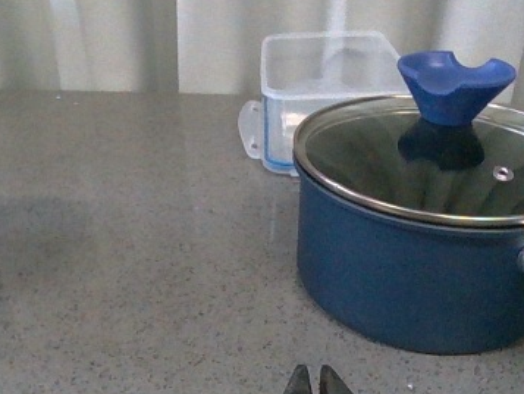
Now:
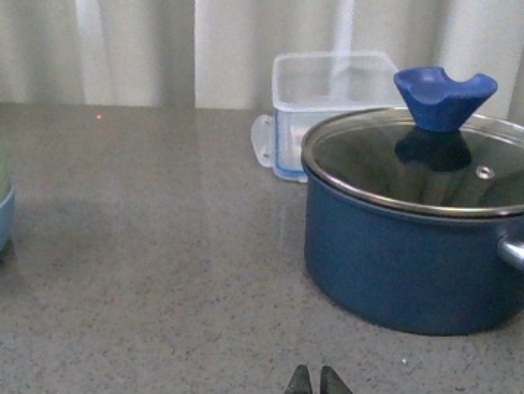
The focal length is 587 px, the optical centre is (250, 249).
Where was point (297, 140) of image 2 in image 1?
[288, 130]
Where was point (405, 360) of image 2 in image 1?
[412, 386]
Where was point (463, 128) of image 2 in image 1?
[475, 120]
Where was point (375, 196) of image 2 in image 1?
[376, 201]
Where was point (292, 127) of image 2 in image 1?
[283, 115]
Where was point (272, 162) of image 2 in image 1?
[261, 154]
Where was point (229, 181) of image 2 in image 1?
[215, 175]
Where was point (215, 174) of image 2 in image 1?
[199, 167]
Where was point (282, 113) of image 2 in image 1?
[271, 101]
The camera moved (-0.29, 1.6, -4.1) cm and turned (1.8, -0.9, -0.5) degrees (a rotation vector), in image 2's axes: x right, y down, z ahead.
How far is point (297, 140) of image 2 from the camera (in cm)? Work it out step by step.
Same point in image 1: (288, 130)
Lens distortion: small
Corrected for the turn = (288, 130) rotated by (-1.8, 0.9, 0.5) degrees = (298, 149)
Disparity in y = 149 - 140 = 9 px, too small to triangulate
Estimated depth ≈ 53.5 cm
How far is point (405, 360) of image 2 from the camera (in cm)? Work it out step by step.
Same point in image 1: (412, 386)
Lens distortion: small
Corrected for the turn = (412, 386) rotated by (-1.8, 0.9, 0.5) degrees = (422, 408)
Disparity in y = 408 - 360 = 48 px
Pixels from centre = 408 - 249 = 159 px
Depth = (focal length * move down - pixels from centre * move ahead) / disparity = (587 * 1.6 - 159 * (-4.1)) / 48 = (939.2 - (-651.9)) / 48 = 1591.1 / 48 = 33.1 cm
